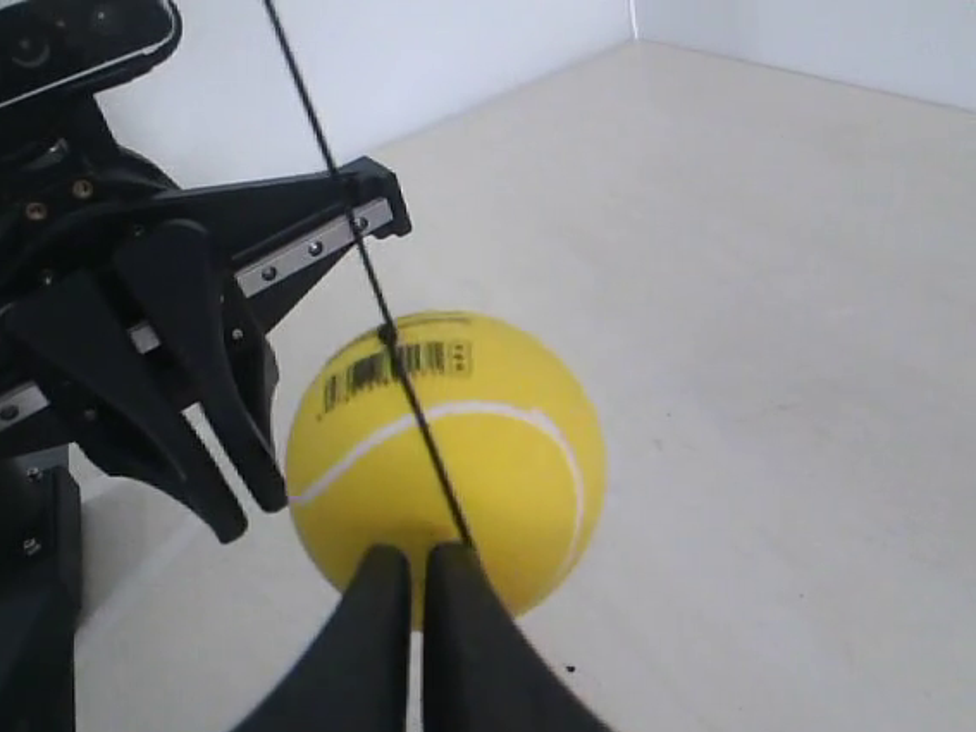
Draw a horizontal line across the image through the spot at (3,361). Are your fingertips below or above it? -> below
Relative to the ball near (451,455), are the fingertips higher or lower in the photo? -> lower
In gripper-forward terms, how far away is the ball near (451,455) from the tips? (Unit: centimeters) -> 0.9
